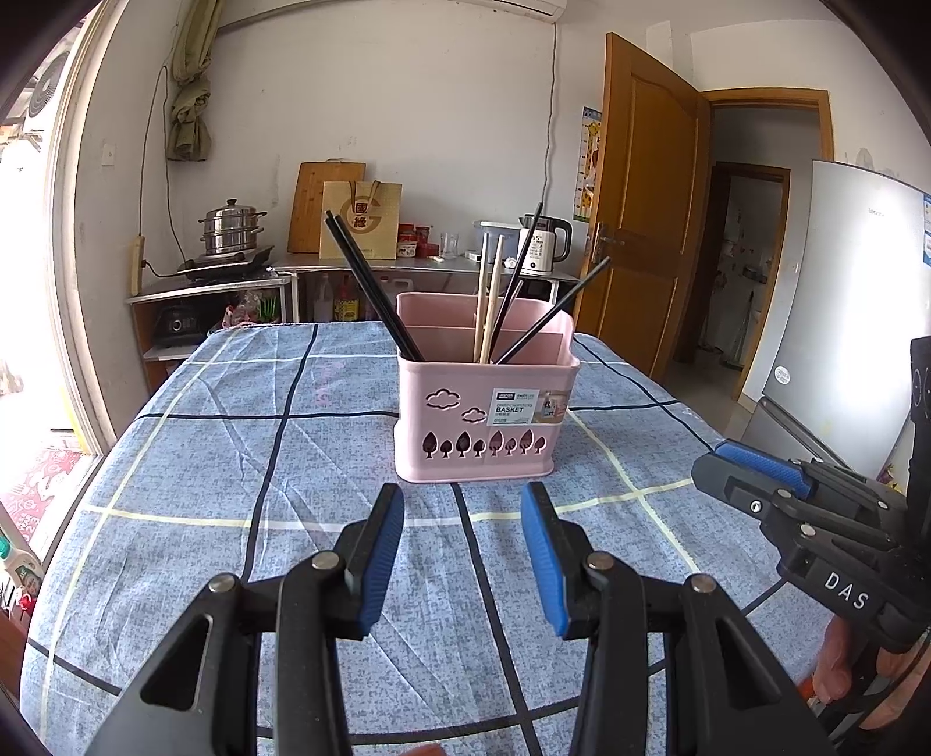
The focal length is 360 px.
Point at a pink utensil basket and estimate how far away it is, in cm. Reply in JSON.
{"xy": [470, 421], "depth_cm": 28.3}
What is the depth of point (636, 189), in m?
1.218
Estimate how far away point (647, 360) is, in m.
1.754
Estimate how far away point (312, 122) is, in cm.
115.0
